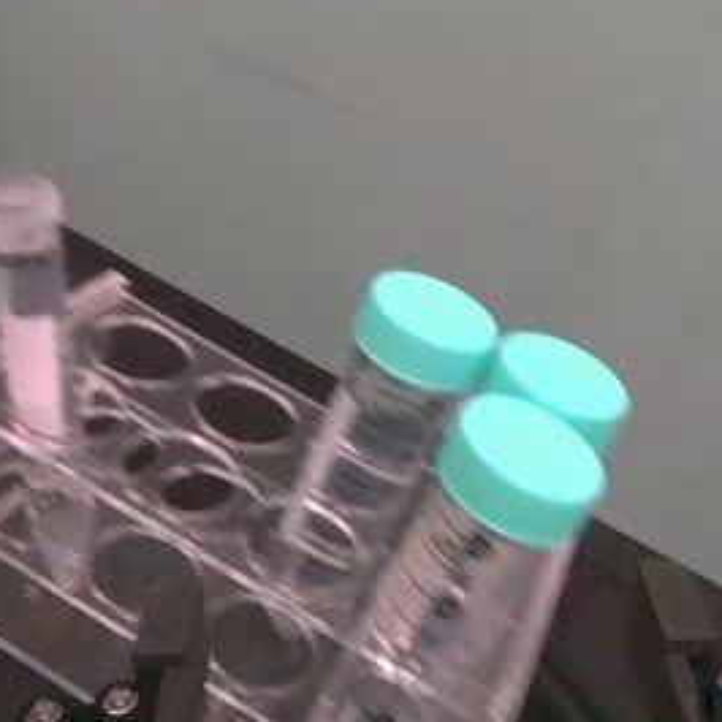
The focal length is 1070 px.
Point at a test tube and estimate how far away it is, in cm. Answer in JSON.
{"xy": [17, 213], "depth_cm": 24.2}
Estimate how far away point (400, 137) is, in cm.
79.3
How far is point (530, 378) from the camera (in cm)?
25.3
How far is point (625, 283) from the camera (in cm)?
77.0
